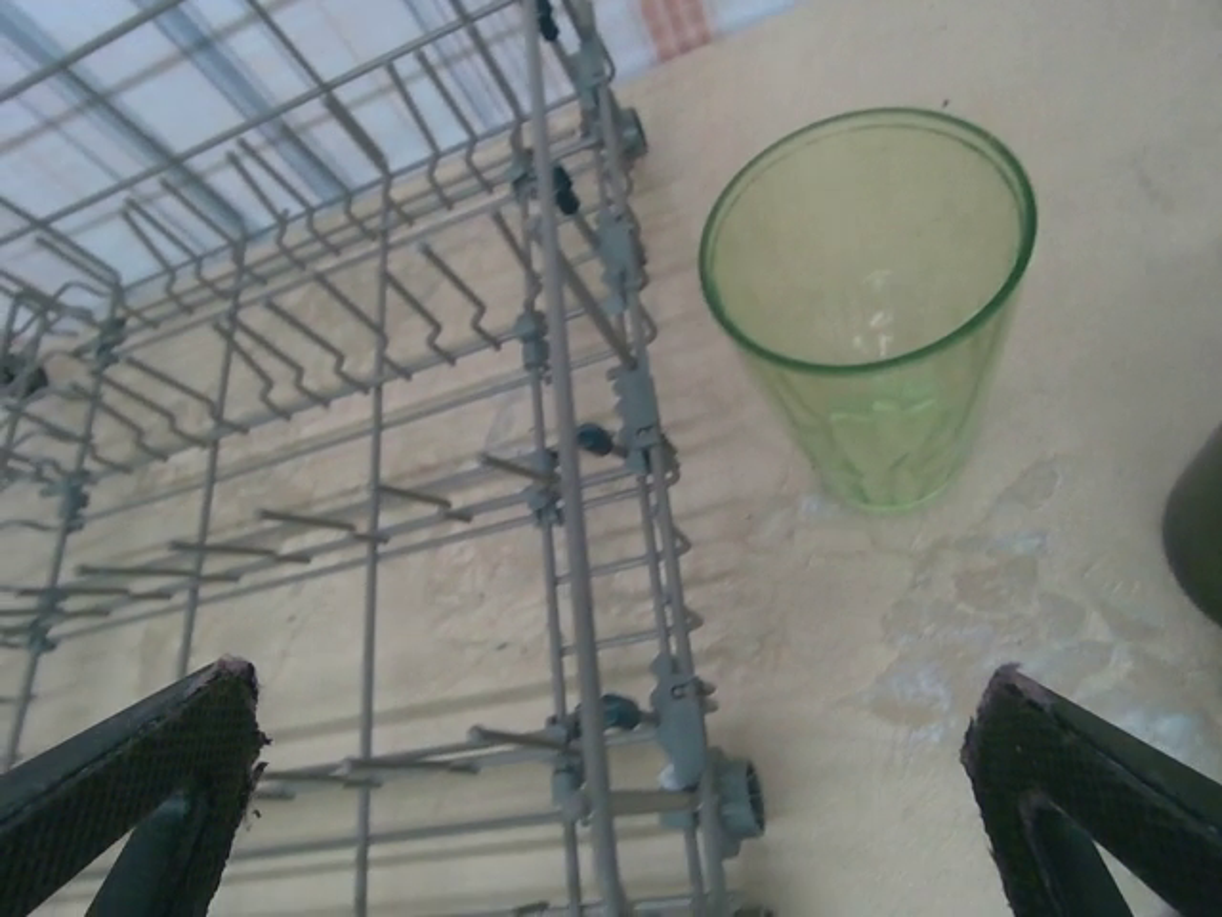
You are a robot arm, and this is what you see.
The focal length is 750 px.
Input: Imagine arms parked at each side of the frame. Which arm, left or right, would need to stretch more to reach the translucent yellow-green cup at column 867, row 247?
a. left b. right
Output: a
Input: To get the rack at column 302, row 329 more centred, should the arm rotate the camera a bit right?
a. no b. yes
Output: a
